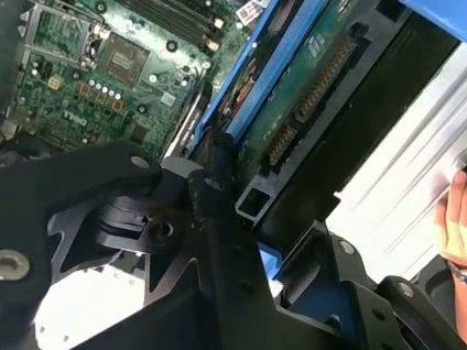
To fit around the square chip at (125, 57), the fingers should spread 4.0 cm.
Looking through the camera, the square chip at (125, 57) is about 43.7 cm away.
